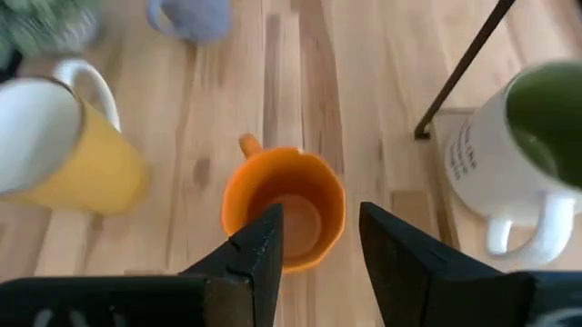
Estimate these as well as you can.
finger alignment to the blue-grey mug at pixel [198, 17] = left: 12.4 cm, up: 9.5 cm
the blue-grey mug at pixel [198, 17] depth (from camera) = 33.5 cm
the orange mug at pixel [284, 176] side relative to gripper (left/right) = left
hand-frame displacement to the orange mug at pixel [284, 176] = left: 2.2 cm, down: 4.4 cm, forward: 14.0 cm
